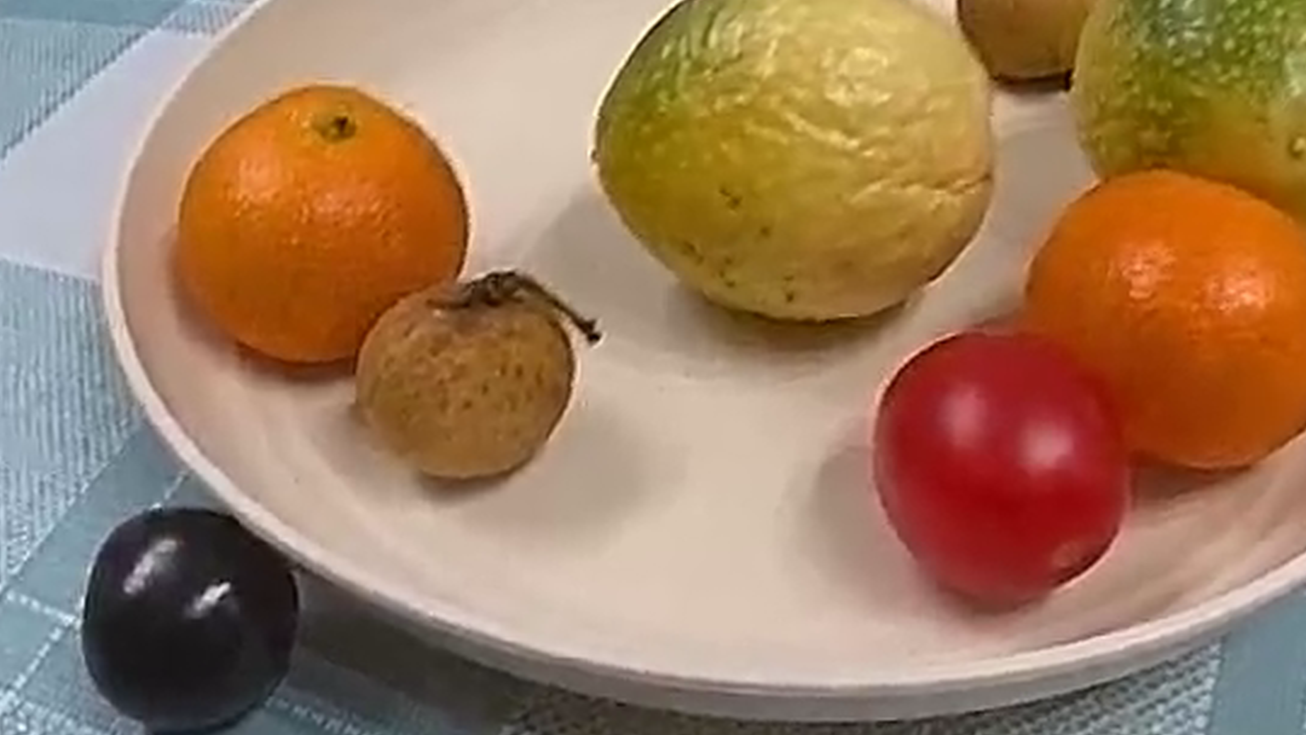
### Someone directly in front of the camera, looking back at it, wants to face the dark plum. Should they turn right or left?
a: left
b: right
b: right

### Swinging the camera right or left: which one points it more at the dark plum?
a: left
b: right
a: left

